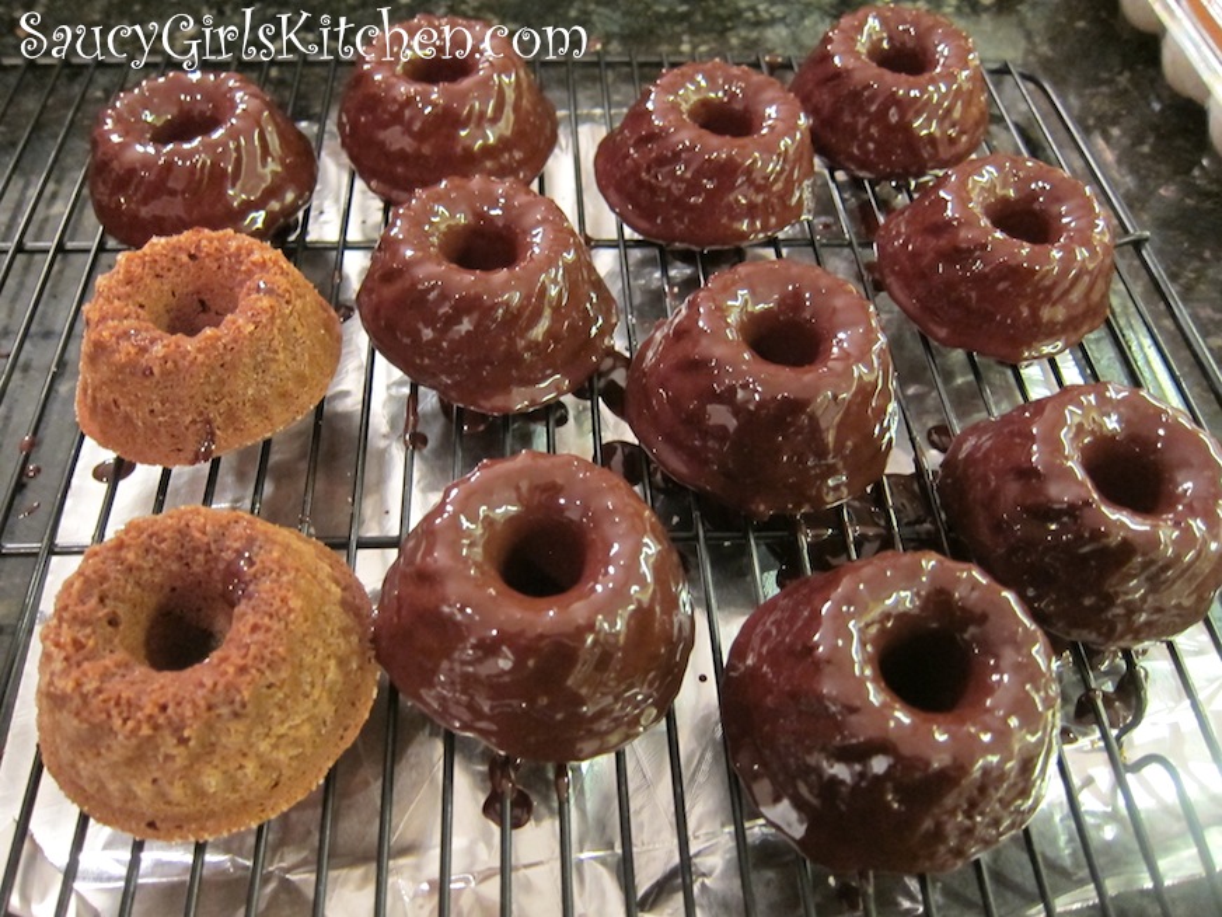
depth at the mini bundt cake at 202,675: 36 centimeters
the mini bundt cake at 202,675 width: 9 centimeters
